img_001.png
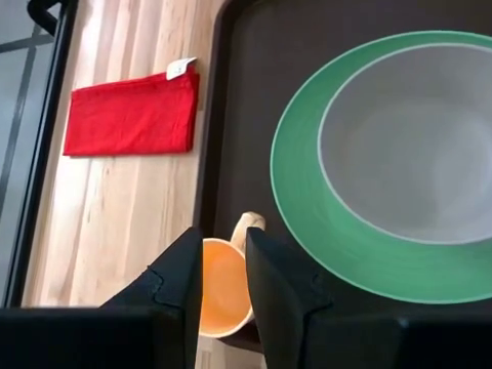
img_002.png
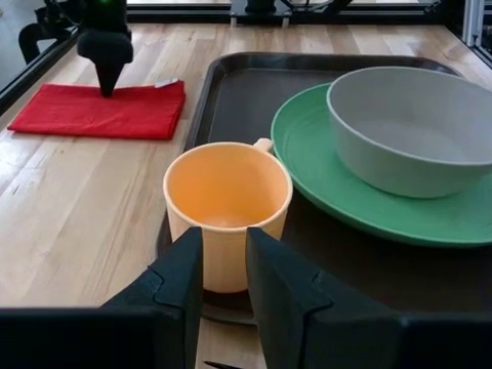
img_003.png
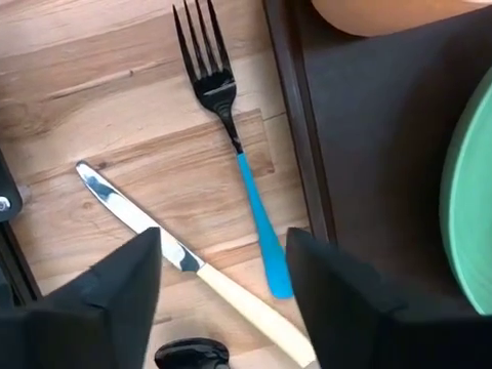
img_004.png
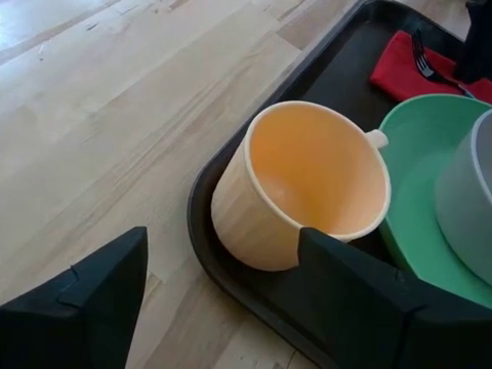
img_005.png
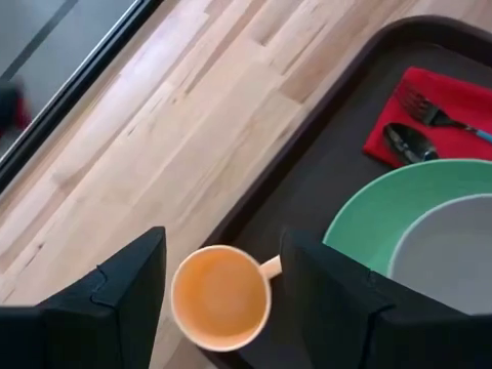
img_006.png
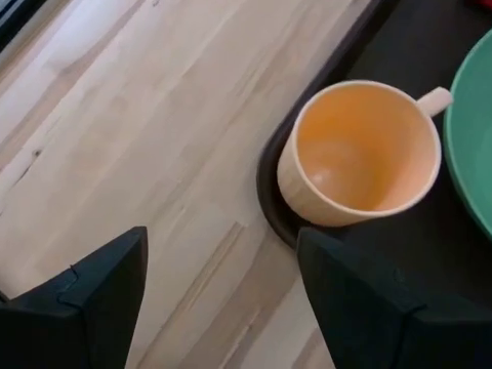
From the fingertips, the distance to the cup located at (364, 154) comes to 8.1 inches.
